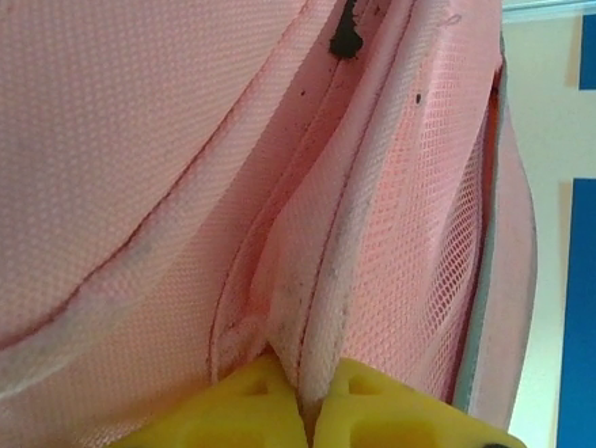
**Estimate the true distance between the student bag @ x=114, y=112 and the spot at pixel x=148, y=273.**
Roughly 0.8 inches.

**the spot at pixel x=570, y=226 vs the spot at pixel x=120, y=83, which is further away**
The spot at pixel x=570, y=226 is further away.

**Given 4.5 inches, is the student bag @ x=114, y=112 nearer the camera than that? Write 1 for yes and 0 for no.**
1

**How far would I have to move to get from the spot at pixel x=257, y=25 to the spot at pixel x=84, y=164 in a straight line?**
About 1.3 inches.

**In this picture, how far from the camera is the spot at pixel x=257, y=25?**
Somewhere near 3.0 inches.

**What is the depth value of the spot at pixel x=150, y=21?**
Somewhere near 2.6 inches.

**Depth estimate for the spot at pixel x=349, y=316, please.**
Roughly 3.1 inches.

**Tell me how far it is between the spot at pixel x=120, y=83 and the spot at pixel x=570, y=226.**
Estimated: 26.5 inches.

